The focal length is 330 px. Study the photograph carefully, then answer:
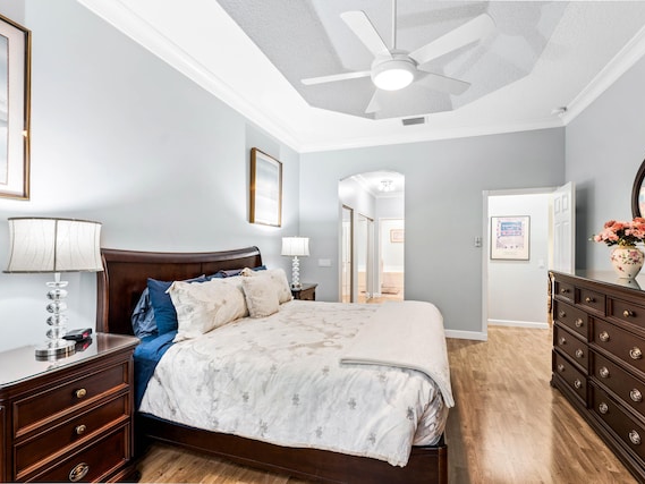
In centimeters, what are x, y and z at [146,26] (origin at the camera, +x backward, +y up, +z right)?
(-240, 156, -127)

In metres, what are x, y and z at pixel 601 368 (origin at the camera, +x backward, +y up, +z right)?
(-2.22, -0.85, 1.88)

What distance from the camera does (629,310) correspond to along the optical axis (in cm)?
190

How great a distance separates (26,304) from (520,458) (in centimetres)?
296

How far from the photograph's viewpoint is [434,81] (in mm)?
2224

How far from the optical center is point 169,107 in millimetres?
2723

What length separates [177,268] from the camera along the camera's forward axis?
272 cm

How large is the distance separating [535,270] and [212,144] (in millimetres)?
5134

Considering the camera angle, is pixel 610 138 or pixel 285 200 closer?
pixel 610 138

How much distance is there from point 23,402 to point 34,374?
103 millimetres

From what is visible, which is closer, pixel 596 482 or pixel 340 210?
pixel 596 482

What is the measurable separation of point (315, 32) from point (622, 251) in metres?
2.67

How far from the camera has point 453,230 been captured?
4631 mm

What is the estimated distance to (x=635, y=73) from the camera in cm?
272

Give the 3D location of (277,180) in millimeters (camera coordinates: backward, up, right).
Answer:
(-4471, 830, -614)

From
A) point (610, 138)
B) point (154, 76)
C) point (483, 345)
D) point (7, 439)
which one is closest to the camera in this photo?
point (7, 439)

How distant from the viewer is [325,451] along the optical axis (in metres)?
1.70

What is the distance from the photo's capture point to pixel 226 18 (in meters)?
2.32

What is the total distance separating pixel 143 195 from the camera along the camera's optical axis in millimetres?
2489

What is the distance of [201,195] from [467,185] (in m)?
3.51

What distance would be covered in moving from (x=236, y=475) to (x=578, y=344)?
2.62 metres

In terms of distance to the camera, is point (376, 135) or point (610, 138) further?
point (376, 135)

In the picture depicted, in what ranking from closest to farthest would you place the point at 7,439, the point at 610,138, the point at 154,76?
the point at 7,439 → the point at 154,76 → the point at 610,138
